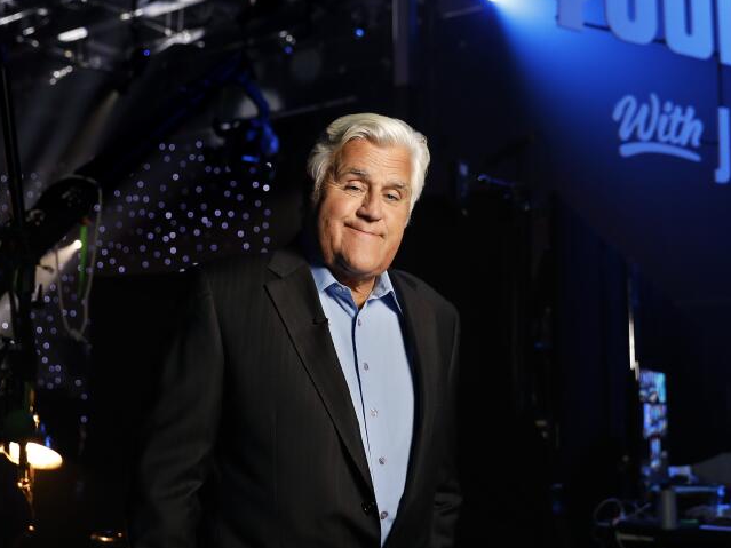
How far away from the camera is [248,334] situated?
179 cm

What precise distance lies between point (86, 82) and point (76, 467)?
30.9ft

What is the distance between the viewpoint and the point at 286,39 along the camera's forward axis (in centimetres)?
1308

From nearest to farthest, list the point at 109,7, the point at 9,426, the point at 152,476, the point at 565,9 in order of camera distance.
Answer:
the point at 152,476 → the point at 9,426 → the point at 565,9 → the point at 109,7

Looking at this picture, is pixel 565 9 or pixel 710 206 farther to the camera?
pixel 710 206

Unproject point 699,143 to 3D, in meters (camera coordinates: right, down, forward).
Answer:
(3.21, -1.26, 9.56)

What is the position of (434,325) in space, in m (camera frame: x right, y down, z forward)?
(0.14, 0.11, 2.06)

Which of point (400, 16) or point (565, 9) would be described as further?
point (400, 16)

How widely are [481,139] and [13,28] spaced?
675 cm

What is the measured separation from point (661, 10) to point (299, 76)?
6.76 meters

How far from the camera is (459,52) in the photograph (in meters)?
10.9

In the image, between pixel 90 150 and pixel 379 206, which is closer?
pixel 379 206

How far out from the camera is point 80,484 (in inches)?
234

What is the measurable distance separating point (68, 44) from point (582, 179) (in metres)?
7.53

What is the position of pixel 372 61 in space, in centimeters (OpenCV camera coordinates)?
(8, -268, 1250)

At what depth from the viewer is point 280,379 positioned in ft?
5.81

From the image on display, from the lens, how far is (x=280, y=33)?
13.0 m

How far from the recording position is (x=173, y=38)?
13.0 metres

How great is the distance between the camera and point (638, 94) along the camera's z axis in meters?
10.1

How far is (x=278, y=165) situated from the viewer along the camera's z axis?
1194 centimetres

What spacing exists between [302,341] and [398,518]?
14.3 inches

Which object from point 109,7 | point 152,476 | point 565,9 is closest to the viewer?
point 152,476

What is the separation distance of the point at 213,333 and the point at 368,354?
0.31 m
